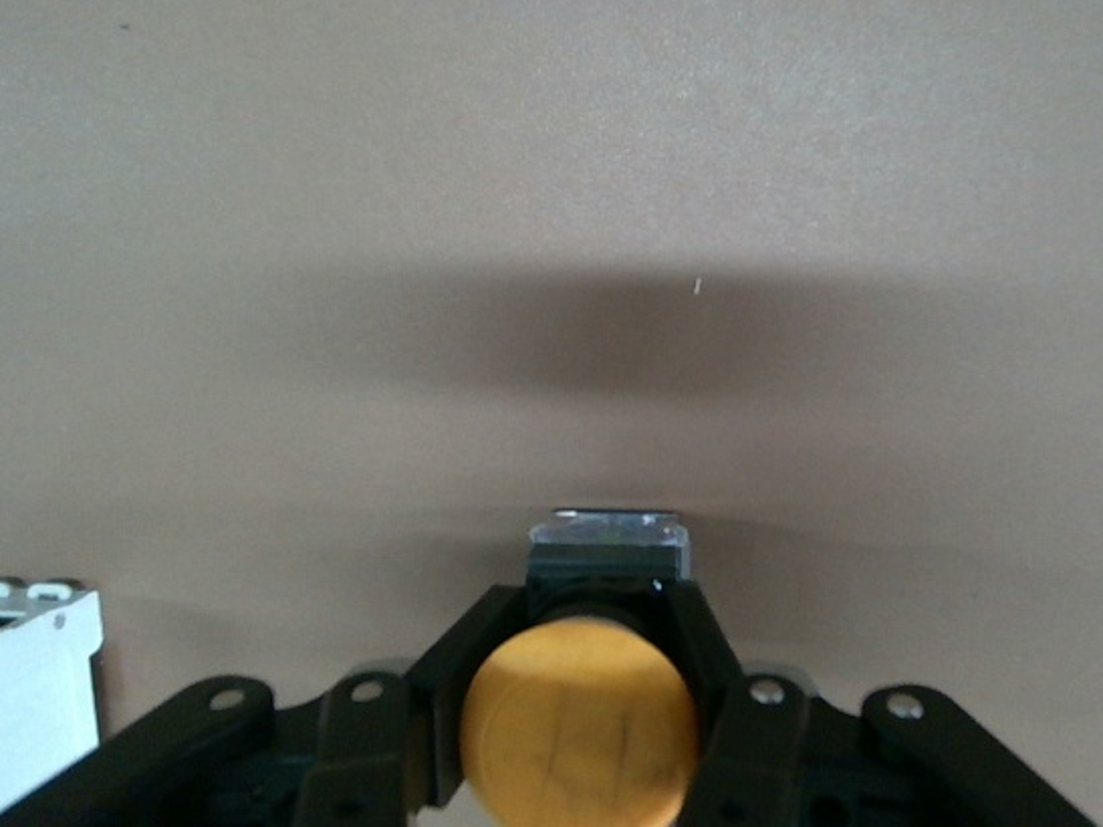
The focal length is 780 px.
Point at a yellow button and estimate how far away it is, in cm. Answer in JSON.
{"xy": [579, 731], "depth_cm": 12.0}
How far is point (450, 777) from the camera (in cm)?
12.9
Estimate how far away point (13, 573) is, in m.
0.213
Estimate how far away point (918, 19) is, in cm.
17.8
